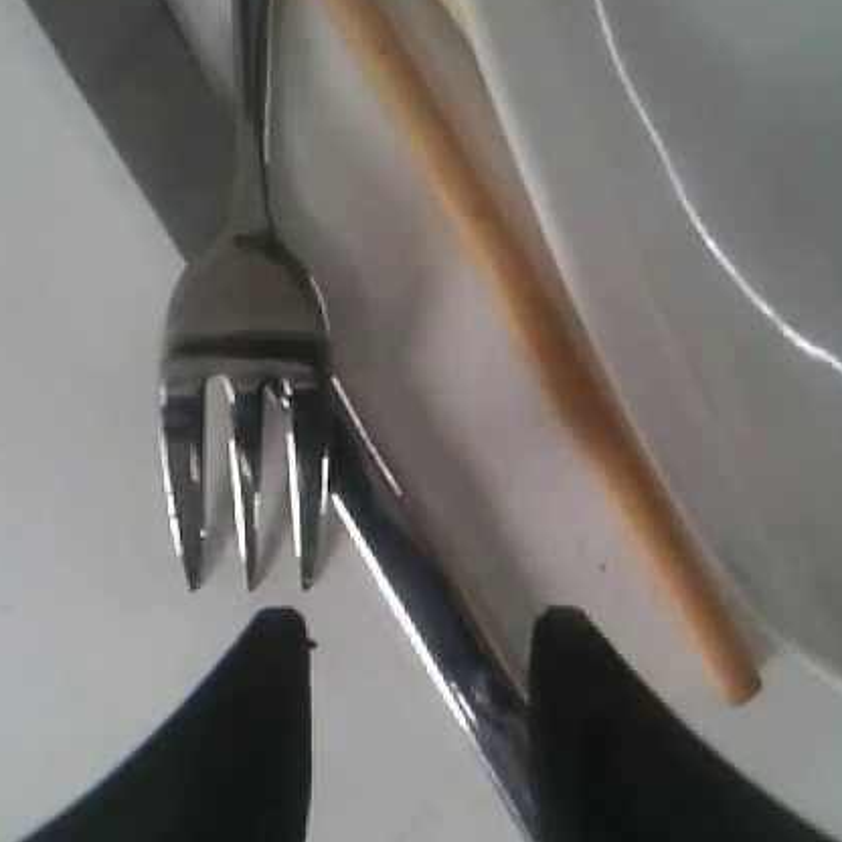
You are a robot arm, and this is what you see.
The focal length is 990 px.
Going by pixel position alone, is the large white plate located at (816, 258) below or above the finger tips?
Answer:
The large white plate located at (816, 258) appears above the finger tips in the image.
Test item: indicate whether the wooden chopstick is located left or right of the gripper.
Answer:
Confirmed: right.
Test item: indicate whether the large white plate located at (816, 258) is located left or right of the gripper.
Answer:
Confirmed: right.
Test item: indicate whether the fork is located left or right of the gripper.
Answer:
Confirmed: left.
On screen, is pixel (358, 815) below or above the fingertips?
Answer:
Pixel (358, 815) appears below the fingertips in the photo.
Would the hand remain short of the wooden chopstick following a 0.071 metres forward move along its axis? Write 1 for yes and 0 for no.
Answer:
0
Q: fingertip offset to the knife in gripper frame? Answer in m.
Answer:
Estimate: 0.002 metres to the left, 0.000 metres up and 0.031 metres forward.
